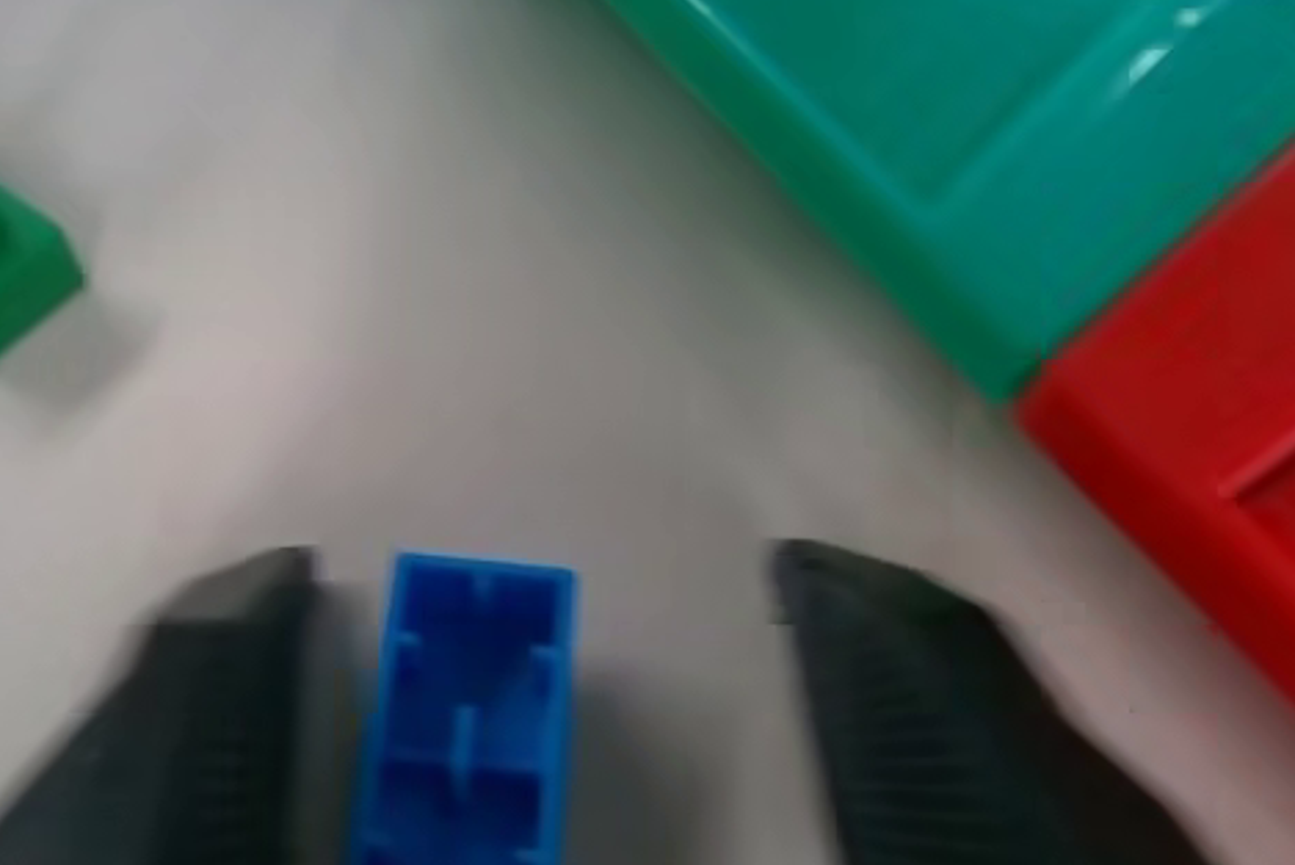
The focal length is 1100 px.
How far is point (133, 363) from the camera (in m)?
0.12
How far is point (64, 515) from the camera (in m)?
0.11
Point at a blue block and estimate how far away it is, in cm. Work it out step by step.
Pixel: (459, 811)
Edge pixels: (364, 756), (567, 773)
Apparent size = √((567 - 364)² + (773 - 756)²) = 204 px
True size ≈ 1.6 cm
Depth = focal length · true size / apparent size = 1100 · 1.6 / 204 = 8.6 cm
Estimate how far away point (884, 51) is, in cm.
8.8
